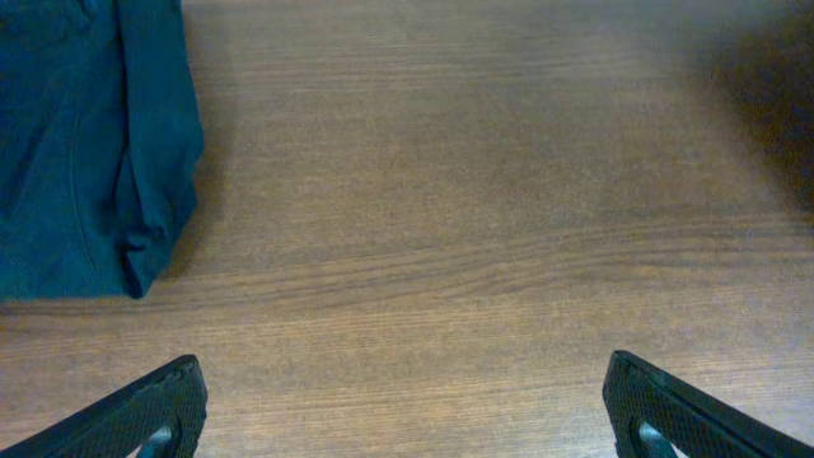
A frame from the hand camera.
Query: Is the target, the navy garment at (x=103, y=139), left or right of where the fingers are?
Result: Left
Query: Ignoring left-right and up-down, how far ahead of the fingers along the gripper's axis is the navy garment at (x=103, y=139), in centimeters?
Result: 19.2cm
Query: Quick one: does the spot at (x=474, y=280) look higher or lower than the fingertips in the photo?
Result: Higher
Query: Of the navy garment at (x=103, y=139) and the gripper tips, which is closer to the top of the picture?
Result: The navy garment at (x=103, y=139)
